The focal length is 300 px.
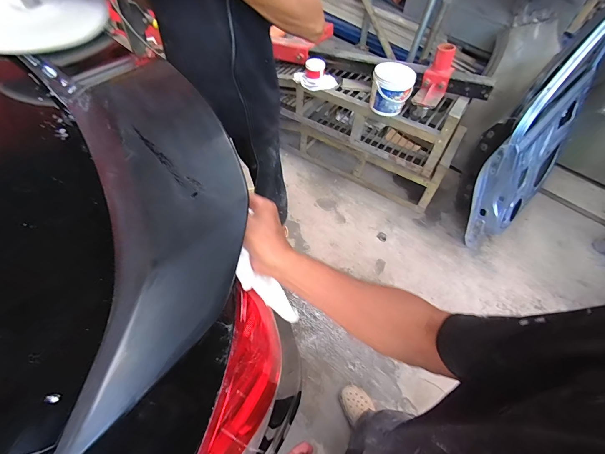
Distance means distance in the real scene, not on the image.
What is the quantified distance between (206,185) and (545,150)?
1.916 meters

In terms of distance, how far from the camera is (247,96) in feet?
2.886

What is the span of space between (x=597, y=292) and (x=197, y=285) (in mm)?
2039

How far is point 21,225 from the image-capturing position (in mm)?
388

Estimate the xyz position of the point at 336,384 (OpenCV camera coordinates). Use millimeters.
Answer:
(147, 679, 1285)

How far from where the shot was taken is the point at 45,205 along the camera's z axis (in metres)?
0.414

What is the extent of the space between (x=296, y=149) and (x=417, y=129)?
830 millimetres

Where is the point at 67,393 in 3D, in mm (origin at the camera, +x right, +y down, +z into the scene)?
(-237, 167, 299)

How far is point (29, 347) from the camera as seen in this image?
30.5 cm

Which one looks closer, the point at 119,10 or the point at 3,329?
the point at 3,329

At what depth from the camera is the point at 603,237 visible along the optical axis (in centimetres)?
170.2

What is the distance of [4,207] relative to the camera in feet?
1.301

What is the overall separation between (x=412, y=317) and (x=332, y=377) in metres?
1.066

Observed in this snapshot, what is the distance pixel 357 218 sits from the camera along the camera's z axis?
5.872 feet

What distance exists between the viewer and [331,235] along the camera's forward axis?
171.9 cm

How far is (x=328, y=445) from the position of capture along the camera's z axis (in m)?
1.140

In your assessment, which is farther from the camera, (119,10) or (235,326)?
(119,10)

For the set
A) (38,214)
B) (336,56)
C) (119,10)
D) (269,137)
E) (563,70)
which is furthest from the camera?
(119,10)

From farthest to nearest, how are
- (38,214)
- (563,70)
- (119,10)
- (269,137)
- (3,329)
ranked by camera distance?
(119,10)
(563,70)
(269,137)
(38,214)
(3,329)

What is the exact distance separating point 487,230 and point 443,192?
41.9cm

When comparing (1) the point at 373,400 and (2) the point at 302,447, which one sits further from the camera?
(1) the point at 373,400

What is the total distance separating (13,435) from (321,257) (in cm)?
141.9

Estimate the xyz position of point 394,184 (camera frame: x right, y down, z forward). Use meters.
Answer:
(0.617, -0.284, 1.993)
